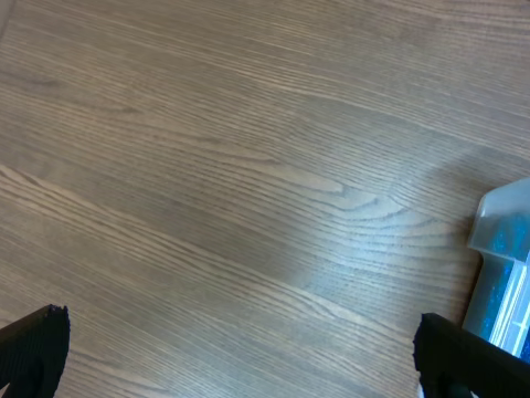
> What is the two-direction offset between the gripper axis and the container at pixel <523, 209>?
Shift 22.7 centimeters right and 5.9 centimeters down.
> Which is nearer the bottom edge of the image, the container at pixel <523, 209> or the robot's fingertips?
The robot's fingertips are closer to the bottom edge than the container at pixel <523, 209>.
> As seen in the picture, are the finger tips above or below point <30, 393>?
The finger tips appear above point <30, 393> in the picture.
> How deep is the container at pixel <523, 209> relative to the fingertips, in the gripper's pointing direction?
Around 18.2 centimeters to go.
